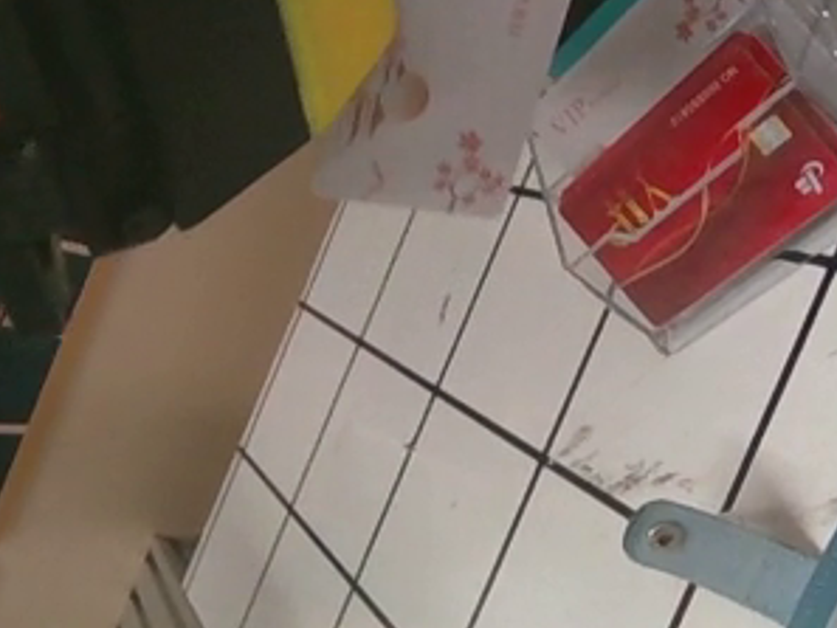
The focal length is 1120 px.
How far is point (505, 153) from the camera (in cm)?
27.0
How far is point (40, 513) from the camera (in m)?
0.749
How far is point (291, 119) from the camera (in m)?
0.238
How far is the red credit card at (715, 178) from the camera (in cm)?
35.5
